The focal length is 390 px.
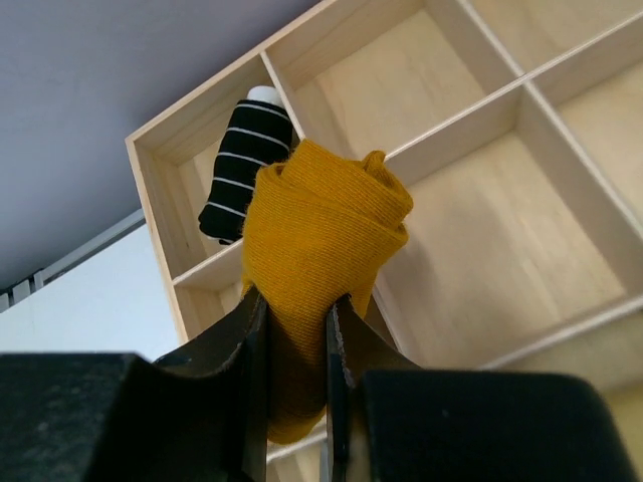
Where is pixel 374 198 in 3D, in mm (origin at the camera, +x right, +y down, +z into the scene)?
(16, -13, 117)

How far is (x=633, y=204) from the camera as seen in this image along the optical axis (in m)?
0.196

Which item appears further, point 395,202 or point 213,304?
point 213,304

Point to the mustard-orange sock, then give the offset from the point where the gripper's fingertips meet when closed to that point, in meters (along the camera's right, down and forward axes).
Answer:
[324, 226], offset (0.007, -0.023, -0.035)

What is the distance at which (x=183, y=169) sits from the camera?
0.299 metres

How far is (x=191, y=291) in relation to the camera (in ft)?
0.793

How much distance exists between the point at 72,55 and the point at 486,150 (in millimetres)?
250

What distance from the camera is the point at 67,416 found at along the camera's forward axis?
0.102 feet

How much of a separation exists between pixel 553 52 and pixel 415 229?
0.129 metres

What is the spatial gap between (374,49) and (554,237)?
16.6cm

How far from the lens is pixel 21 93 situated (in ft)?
0.789

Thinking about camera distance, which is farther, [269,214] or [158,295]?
[158,295]

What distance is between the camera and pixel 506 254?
0.687 ft

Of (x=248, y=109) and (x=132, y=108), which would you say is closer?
(x=248, y=109)

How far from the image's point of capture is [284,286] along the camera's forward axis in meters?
0.114

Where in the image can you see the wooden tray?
[457, 115]

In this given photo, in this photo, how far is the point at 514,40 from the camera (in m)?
0.234

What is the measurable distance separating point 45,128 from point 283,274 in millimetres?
250

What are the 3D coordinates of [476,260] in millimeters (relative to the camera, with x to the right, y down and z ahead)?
(86, 9, 214)
